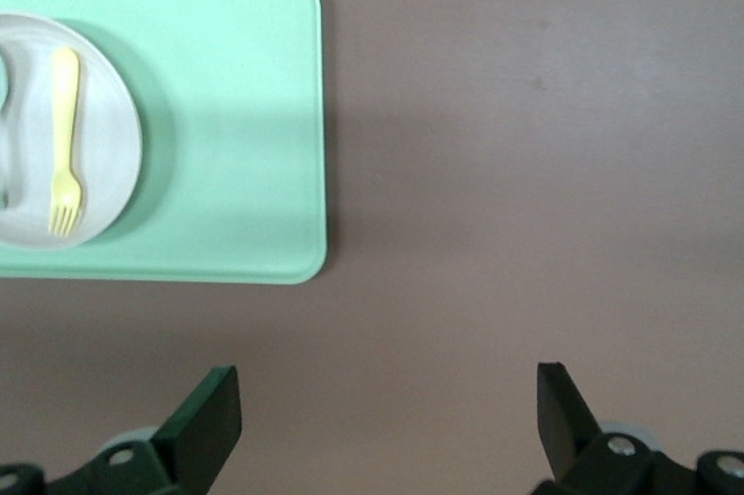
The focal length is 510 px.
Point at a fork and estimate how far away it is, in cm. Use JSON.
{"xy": [66, 204], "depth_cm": 43.8}
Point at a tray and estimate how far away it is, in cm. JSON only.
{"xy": [211, 45], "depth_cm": 41.8}
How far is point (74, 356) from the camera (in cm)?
47.8
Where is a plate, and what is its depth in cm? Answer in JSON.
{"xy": [109, 139], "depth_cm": 43.4}
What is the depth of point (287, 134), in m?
0.427
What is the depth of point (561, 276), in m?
0.438
